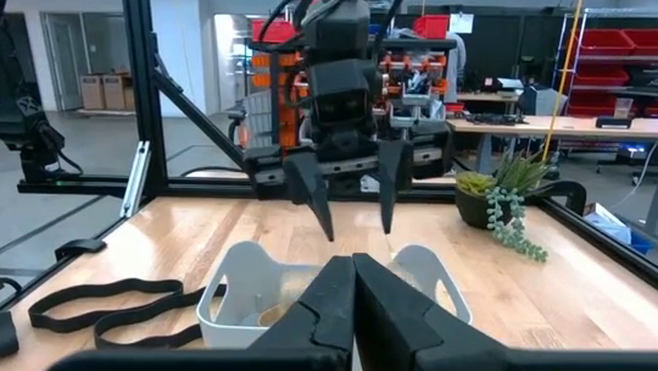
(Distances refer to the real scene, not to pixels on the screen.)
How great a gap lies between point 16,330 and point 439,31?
2.23 meters

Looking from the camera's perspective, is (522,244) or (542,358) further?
(522,244)

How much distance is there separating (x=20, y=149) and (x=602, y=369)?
0.92 metres

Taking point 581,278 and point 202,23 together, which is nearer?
point 581,278

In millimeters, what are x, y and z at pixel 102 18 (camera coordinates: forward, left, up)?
(4664, 2723, 2001)

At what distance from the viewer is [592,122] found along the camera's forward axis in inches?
90.97

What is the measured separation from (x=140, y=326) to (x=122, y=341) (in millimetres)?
24

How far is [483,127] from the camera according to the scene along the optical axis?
2157mm

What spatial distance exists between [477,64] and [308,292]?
4.59m

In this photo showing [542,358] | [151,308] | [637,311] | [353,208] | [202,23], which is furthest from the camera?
[202,23]

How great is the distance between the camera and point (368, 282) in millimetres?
83

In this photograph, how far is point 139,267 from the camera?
1.542ft

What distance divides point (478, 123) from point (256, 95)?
55.75 inches

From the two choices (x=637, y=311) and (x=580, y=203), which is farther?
(x=580, y=203)

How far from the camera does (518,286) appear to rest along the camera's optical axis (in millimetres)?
461

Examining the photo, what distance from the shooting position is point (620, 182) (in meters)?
3.51

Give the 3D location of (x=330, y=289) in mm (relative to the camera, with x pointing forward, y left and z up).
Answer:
(79, 0, -21)

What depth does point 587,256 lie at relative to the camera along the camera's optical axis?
538 mm

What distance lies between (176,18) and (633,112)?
4.58m

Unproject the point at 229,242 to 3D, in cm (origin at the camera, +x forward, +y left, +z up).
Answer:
(55.1, 14.1, -8.0)

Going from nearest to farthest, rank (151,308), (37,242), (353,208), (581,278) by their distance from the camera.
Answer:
(151,308), (581,278), (353,208), (37,242)

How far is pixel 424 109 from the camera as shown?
2130 mm

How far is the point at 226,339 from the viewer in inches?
10.11
